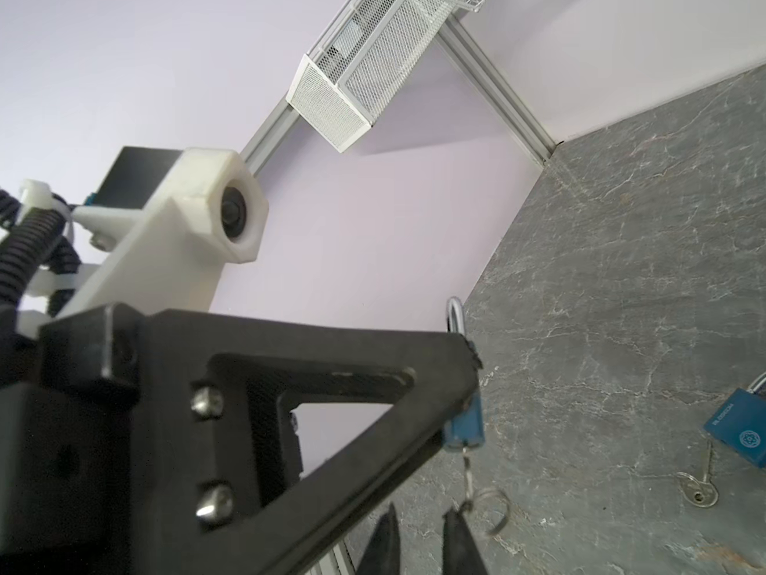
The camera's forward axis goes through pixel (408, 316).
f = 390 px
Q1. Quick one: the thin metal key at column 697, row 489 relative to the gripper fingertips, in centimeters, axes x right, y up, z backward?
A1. (18.7, -6.2, -16.8)

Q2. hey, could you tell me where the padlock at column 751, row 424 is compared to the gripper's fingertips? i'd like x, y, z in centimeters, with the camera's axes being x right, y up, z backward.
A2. (21.2, -1.7, -15.4)

